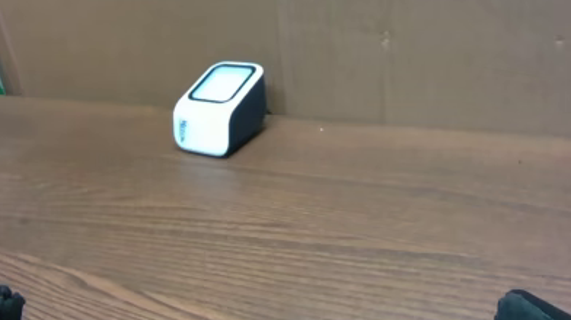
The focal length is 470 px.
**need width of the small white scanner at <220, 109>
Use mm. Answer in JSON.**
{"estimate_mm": 120}

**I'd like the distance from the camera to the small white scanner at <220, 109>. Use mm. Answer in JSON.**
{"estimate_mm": 584}

